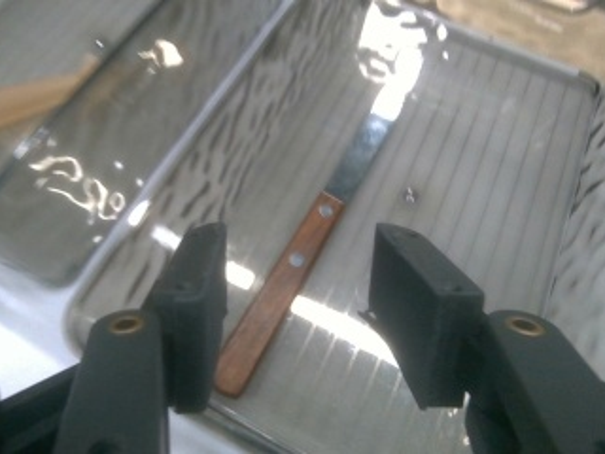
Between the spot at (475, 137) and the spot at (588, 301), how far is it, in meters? 0.101 m
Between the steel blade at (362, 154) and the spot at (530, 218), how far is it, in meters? 0.089 m
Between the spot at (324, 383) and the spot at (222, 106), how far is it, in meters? 0.118 m
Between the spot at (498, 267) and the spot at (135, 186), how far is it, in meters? 0.176 m
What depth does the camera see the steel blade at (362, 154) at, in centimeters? 22.1 cm
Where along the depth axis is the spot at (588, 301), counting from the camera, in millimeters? 173 mm
